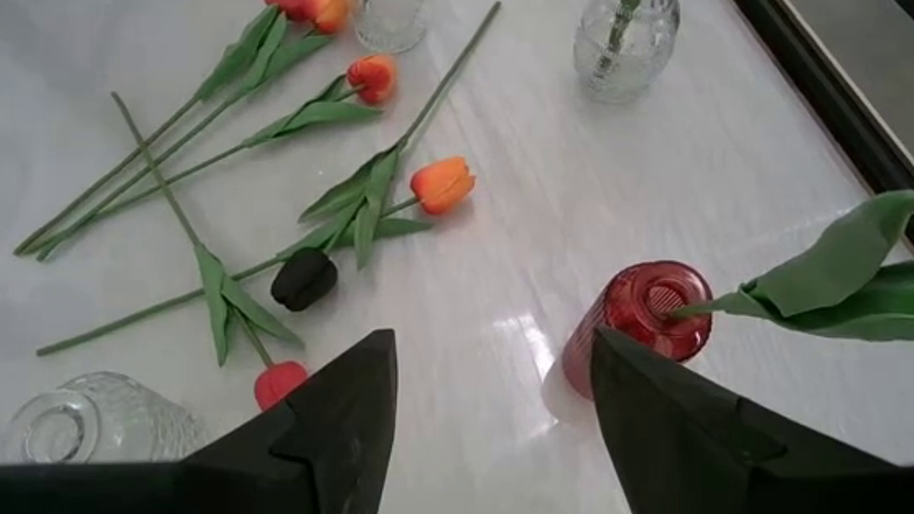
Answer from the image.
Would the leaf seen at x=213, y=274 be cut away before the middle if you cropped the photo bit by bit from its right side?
no

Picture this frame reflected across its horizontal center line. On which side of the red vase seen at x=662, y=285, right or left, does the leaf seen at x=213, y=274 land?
left

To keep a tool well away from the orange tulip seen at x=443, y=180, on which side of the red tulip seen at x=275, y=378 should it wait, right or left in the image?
left

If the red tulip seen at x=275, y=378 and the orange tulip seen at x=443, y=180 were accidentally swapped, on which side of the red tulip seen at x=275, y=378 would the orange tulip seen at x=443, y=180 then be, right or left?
left

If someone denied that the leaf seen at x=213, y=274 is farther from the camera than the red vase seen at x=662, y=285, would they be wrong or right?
wrong

